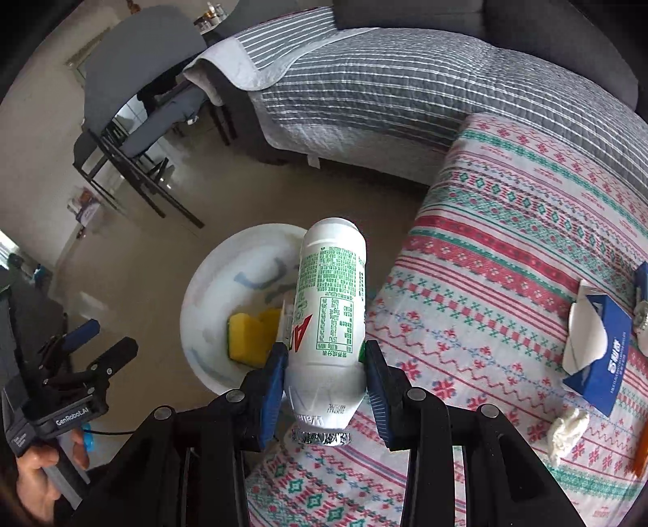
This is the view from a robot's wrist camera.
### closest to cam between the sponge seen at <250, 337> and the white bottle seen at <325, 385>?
the white bottle

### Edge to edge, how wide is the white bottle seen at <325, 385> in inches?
approximately 1.3 inches

